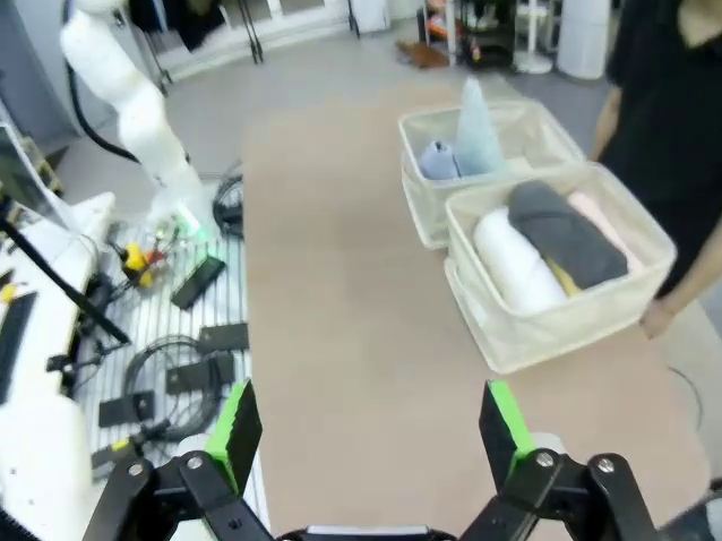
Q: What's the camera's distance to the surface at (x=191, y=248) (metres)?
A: 0.998 m.
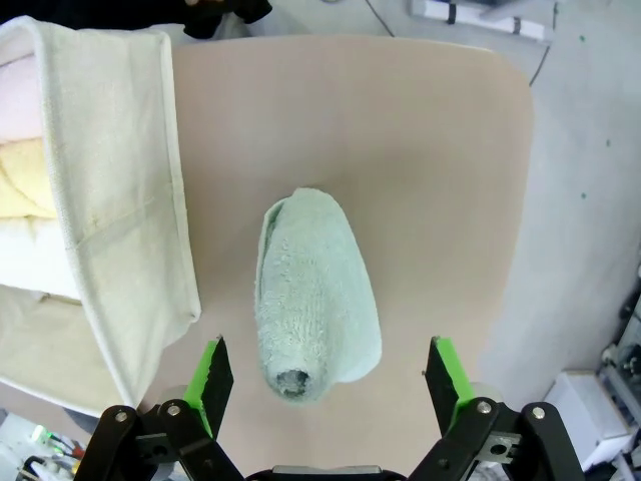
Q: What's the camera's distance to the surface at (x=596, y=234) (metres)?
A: 1.216 m.
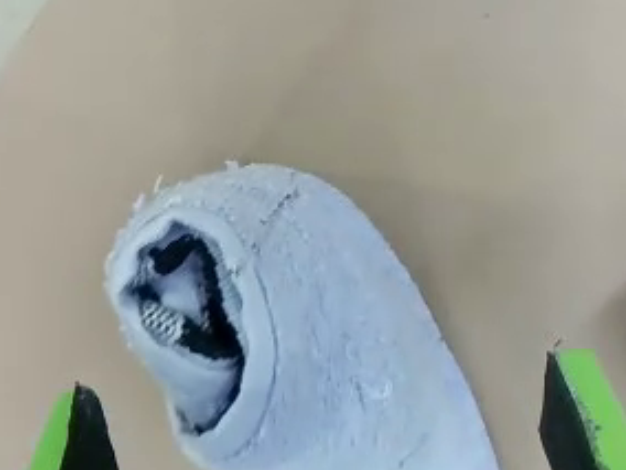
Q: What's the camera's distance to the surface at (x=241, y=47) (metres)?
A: 0.312 m.
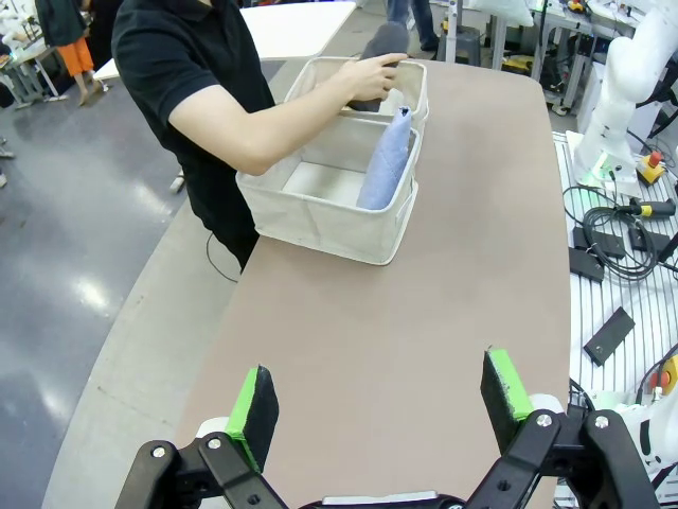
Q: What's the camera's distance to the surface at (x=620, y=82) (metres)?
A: 0.669 m.
